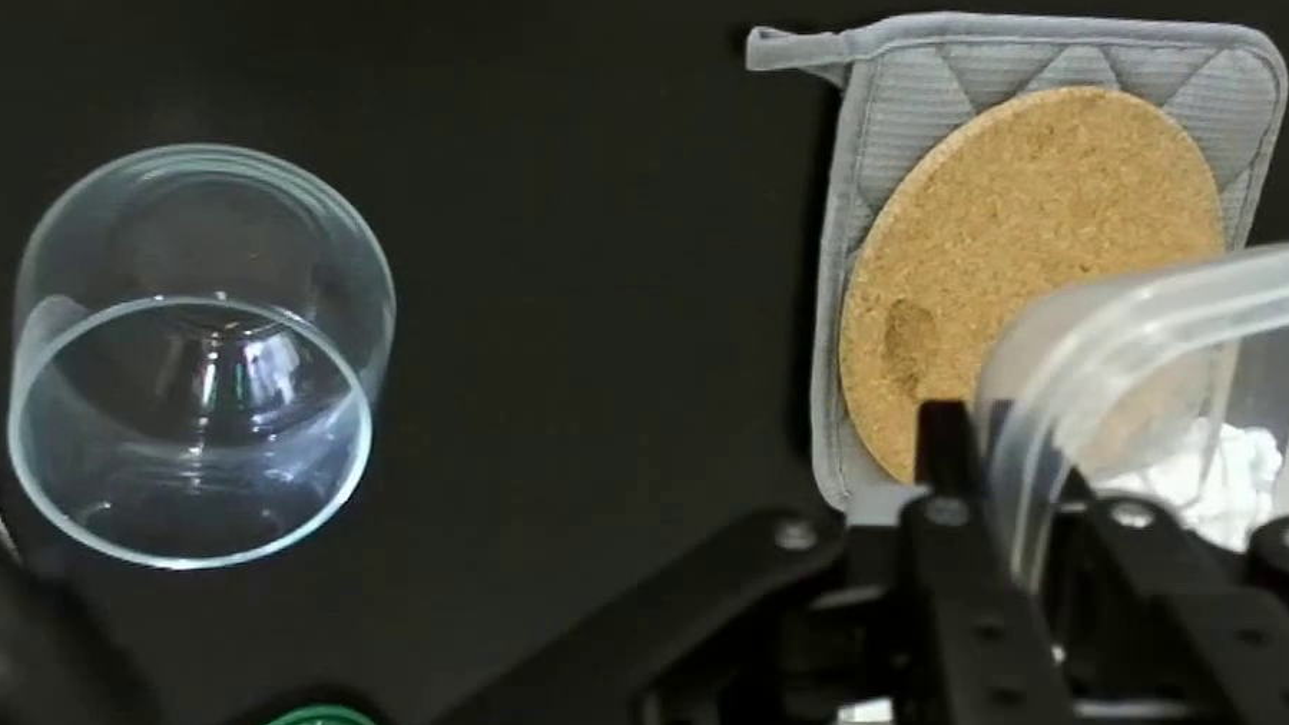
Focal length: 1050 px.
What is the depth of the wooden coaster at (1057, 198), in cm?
41.8
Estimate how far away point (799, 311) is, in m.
0.41
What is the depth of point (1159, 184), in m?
0.42
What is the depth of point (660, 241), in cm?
37.4
